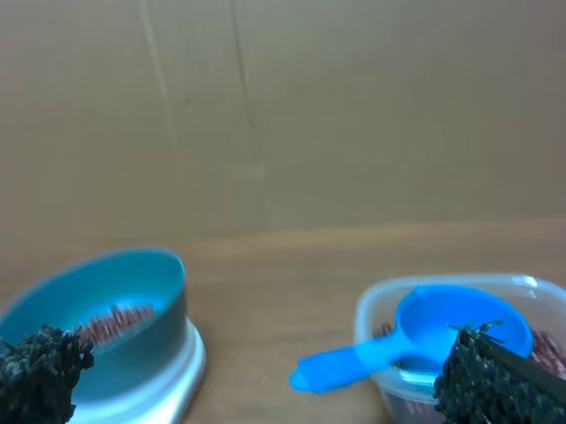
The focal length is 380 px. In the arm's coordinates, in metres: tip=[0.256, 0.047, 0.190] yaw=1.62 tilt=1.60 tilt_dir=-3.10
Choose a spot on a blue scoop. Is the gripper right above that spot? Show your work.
Blue scoop: at (438, 307)
Where the gripper would land: below the image
Offset right in the image ≈ 0.115 m
Offset up in the image ≈ 0.176 m
Image right, in the arm's axes = (cos(yaw), sin(yaw)) = (cos(1.62), sin(1.62)) = (-0.049, 0.999)
Image up, in the arm's axes = (-sin(yaw), cos(yaw)) = (-0.999, -0.049)
Move = offset right × image right + offset up × image up = 0.115 × (-0.049, 0.999) + 0.176 × (-0.999, -0.049) = (-0.181, 0.106) m
Target = tip + move = (0.256, 0.047) + (-0.181, 0.106) = (0.075, 0.153) m
Length of the move = √((-0.181)² + 0.106²) = 0.210 m
Lined up (within 0.02 m)? 0.210 ≥ 0.02, so no
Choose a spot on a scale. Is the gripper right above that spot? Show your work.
Scale: at (155, 404)
Where the gripper would land: below the image
Offset right in the image ≈ -0.123 m
Offset up in the image ≈ 0.151 m
Image right, in the arm's axes = (cos(yaw), sin(yaw)) = (cos(1.62), sin(1.62)) = (-0.049, 0.999)
Image up, in the arm's axes = (-sin(yaw), cos(yaw)) = (-0.999, -0.049)
Move = offset right × image right + offset up × image up = -0.123 × (-0.049, 0.999) + 0.151 × (-0.999, -0.049) = (-0.145, -0.130) m
Target = tip + move = (0.256, 0.047) + (-0.145, -0.130) = (0.111, -0.083) m
Length of the move = √((-0.145)² + (-0.130)²) = 0.195 m
Lined up (within 0.02 m)? 0.195 ≥ 0.02, so no
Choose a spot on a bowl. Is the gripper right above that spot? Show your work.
Bowl: at (131, 277)
Where the gripper would land: below the image
Offset right in the image ≈ -0.171 m
Offset up in the image ≈ 0.281 m
Image right, in the arm's axes = (cos(yaw), sin(yaw)) = (cos(1.62), sin(1.62)) = (-0.049, 0.999)
Image up, in the arm's axes = (-sin(yaw), cos(yaw)) = (-0.999, -0.049)
Move = offset right × image right + offset up × image up = -0.171 × (-0.049, 0.999) + 0.281 × (-0.999, -0.049) = (-0.272, -0.185) m
Target = tip + move = (0.256, 0.047) + (-0.272, -0.185) = (-0.016, -0.138) m
Length of the move = √((-0.272)² + (-0.185)²) = 0.329 m
Lined up (within 0.02 m)? 0.329 ≥ 0.02, so no
